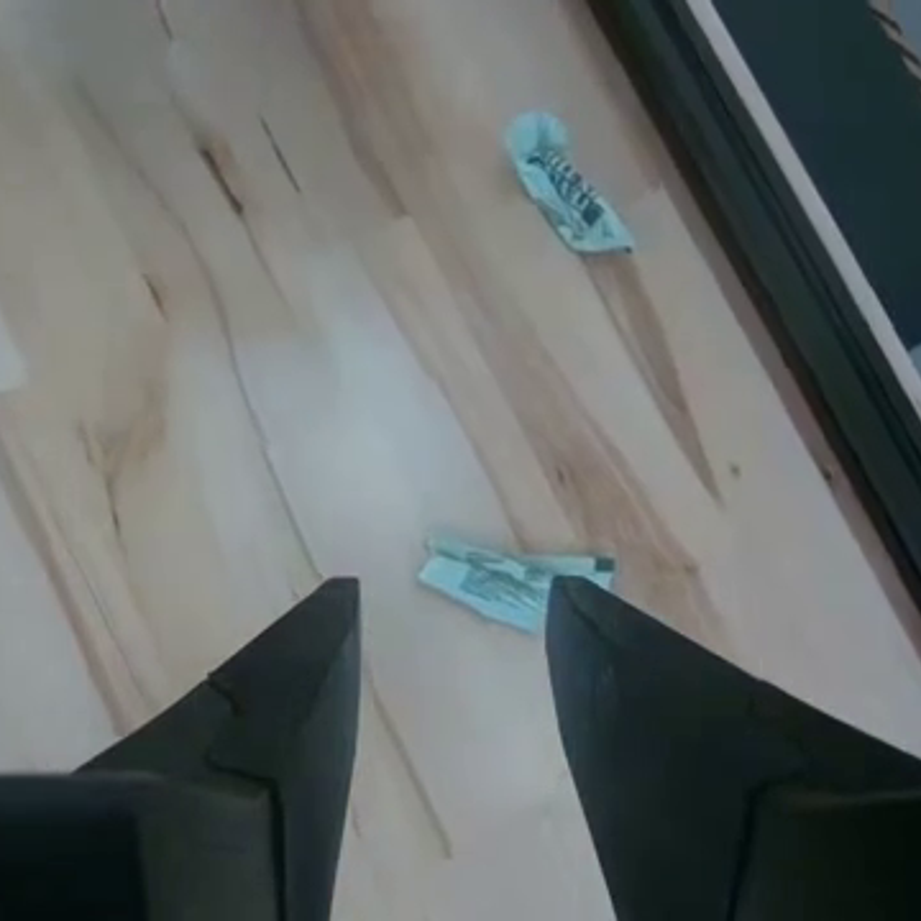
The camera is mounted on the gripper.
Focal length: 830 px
which direction should the robot hand go, and how much, to face the crumpled sachet seen at x=566, y=188 straight on
In cm, please. Answer: 5.2 centimetres right and 4.6 centimetres up, then it's aligned.
What's the lateral misalignment of the dark frame rail seen at x=837, y=333 relative to the jaws (cm)? Answer: For the dark frame rail seen at x=837, y=333: 13.8 centimetres right.
In the left-right direction, how far is the flat sachet seen at x=507, y=582 from the fingers (cm)? Answer: Close to 2.9 centimetres right.
If I'm looking through this camera, how far away is the flat sachet seen at x=507, y=582 (cm)? Answer: Looks like 24.9 centimetres.
